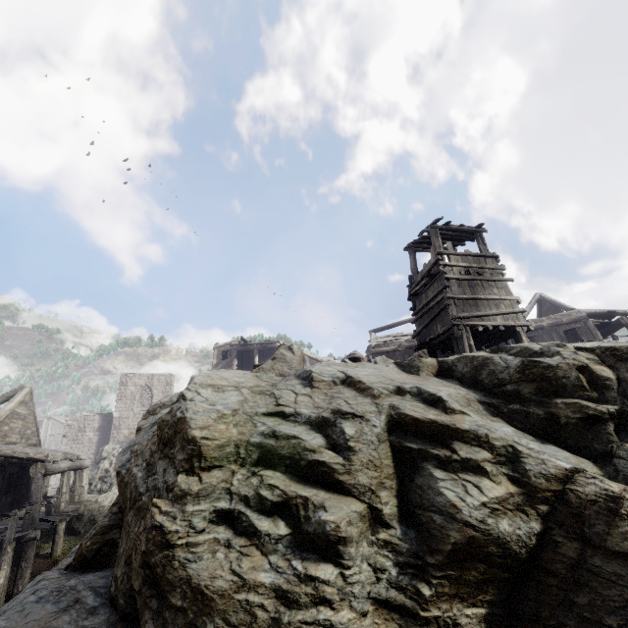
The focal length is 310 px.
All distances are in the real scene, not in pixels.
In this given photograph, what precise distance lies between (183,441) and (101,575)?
129 inches

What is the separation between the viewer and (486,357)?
18.9 feet

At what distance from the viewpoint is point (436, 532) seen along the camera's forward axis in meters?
3.72

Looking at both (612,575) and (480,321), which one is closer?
(612,575)

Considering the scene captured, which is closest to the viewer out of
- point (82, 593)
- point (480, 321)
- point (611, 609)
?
point (611, 609)

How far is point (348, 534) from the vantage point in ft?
11.5

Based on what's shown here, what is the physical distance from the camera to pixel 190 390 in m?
5.04

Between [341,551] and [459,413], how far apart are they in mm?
2361

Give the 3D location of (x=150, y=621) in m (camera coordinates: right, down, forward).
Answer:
(-1.86, 3.50, 3.57)

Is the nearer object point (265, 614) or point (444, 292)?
point (265, 614)

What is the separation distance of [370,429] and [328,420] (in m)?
0.61

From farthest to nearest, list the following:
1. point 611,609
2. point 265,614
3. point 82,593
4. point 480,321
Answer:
point 480,321, point 82,593, point 611,609, point 265,614

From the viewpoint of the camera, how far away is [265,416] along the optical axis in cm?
488

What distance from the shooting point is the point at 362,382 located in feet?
17.0

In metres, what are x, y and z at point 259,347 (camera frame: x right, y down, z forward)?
(-5.51, 3.43, 31.80)

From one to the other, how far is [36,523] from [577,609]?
57.9 ft

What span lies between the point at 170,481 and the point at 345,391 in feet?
9.18

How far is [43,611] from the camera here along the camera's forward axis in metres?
4.43

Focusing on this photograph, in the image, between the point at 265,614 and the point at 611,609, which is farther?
the point at 611,609

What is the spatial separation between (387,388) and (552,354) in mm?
2848

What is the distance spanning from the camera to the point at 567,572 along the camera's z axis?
372 cm

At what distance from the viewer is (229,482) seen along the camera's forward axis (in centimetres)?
411

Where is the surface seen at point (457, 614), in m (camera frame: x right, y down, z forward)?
(1.65, 3.45, 3.60)
